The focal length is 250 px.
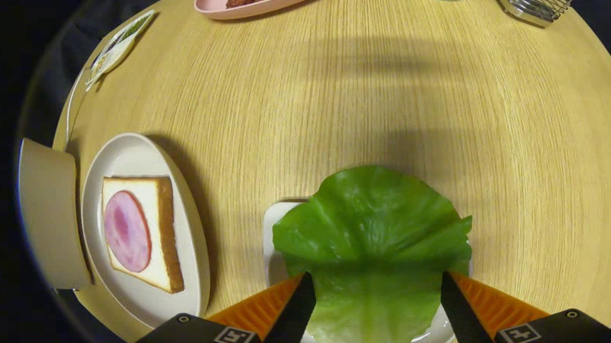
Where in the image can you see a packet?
(117, 48)

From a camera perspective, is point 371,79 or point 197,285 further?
point 371,79

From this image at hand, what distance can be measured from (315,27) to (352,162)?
16.5 centimetres

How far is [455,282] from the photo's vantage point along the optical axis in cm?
10.5

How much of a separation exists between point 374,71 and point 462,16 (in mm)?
154

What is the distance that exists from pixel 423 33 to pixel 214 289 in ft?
1.072

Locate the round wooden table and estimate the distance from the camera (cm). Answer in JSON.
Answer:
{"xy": [417, 109], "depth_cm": 17.2}

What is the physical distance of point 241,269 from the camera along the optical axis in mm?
178

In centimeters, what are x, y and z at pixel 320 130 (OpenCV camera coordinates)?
(1.0, -3.5, 18.5)

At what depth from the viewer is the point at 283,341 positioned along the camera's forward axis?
8.5 cm

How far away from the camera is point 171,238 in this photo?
0.180m

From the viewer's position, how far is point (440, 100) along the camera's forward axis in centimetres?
16.9

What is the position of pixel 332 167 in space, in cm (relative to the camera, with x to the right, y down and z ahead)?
(1.9, -0.3, 17.7)

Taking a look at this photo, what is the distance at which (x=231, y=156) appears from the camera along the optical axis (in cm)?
19.7

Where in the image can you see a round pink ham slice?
[127, 230]

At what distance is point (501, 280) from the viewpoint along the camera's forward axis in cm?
12.9

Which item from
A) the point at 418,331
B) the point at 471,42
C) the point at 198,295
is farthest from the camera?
the point at 471,42

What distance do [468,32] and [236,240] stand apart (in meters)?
0.316

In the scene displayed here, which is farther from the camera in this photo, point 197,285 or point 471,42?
point 471,42

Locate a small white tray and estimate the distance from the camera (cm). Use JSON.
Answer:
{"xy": [276, 263], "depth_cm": 16.6}

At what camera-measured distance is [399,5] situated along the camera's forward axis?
0.666 feet

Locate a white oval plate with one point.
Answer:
(136,158)

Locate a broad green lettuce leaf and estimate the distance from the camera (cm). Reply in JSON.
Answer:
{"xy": [371, 245], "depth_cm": 13.2}
